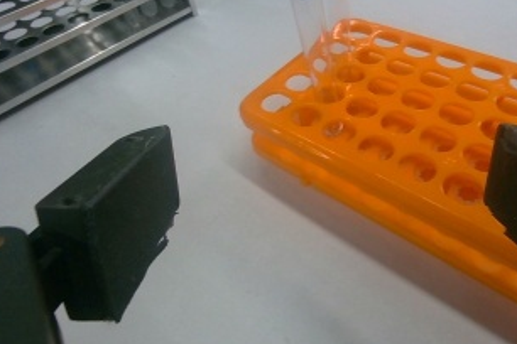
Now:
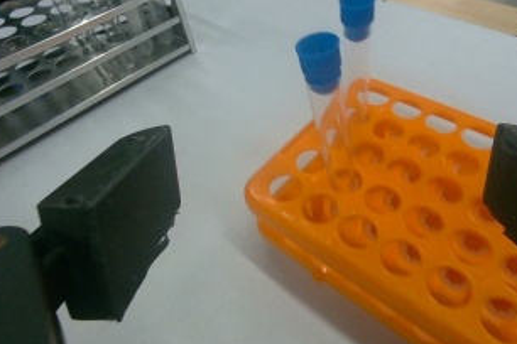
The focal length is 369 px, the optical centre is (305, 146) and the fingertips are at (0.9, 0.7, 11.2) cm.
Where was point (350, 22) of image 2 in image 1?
out of view
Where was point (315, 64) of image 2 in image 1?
out of view
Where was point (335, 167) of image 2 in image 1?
[320, 86]
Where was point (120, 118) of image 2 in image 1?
[128, 71]
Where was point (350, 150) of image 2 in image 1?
[335, 72]
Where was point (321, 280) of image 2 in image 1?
[309, 184]
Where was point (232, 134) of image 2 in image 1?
[231, 80]
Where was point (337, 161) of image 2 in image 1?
[322, 80]
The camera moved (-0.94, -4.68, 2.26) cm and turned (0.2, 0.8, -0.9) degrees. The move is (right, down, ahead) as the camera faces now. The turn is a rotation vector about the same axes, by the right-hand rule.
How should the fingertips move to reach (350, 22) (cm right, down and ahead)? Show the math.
Match in image 1: out of view, so can't triangulate
Depth by eye ≈ 16.7 cm
Right of the camera = (x - centre x) · depth / focal length = (350 - 305) · 16.7 / 369 = 2.0 cm
Down from the camera = (y - centre y) · depth / focal length = (22 - 146) · 16.7 / 369 = -5.6 cm
Offset = (right, down, depth) - fingertips = (2.0, -5.6, 16.7) - (0.9, 0.7, 11.2) = (1.1, -6.3, 5.5) cm
Between the fingers? no
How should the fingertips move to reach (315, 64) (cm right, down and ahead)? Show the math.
Match in image 1: out of view, so can't triangulate
Depth by eye ≈ 13.2 cm
Right of the camera = (x - centre x) · depth / focal length = (315 - 305) · 13.2 / 369 = 0.4 cm
Down from the camera = (y - centre y) · depth / focal length = (64 - 146) · 13.2 / 369 = -2.9 cm
Offset = (right, down, depth) - fingertips = (0.4, -2.9, 13.2) - (0.9, 0.7, 11.2) = (-0.5, -3.6, 2.0) cm
Between the fingers? no
